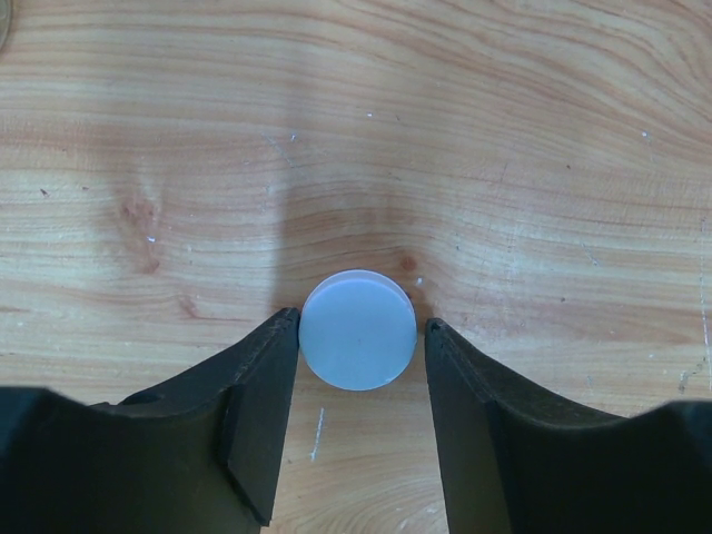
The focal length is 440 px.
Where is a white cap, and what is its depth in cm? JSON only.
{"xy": [357, 327], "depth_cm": 14.1}
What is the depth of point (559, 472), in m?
0.05
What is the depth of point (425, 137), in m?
0.14
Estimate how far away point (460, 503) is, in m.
0.09
